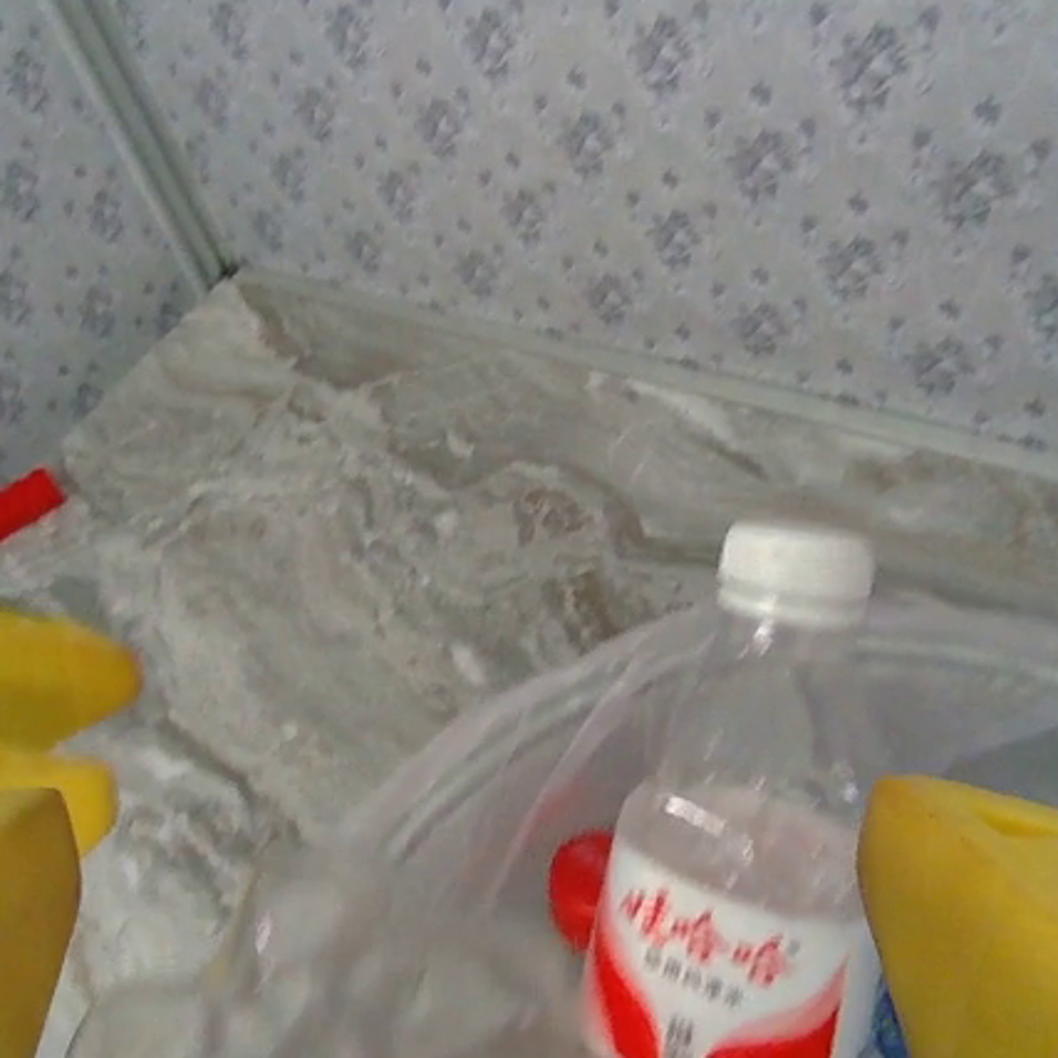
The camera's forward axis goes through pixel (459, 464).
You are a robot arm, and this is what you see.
Question: Estimate where the white-capped bottle is relative to the camera in 3D, returning x, y, z in centimeters with axes x right, y down, z forward.
Answer: (5.6, 9.9, 19.6)

